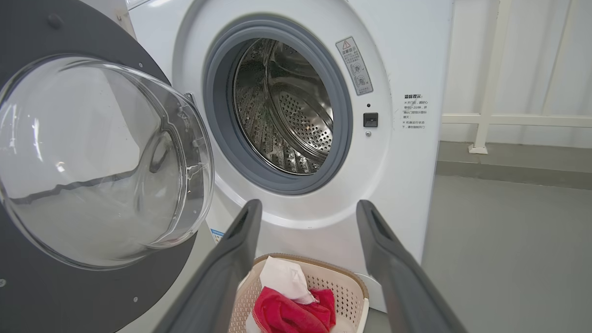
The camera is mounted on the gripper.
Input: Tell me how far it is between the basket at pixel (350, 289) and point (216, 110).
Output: I get 518 mm.
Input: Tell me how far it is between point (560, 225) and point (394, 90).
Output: I get 914 mm.
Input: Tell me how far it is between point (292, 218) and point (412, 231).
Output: I get 273 mm.
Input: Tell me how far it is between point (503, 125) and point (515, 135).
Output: I get 81 mm.
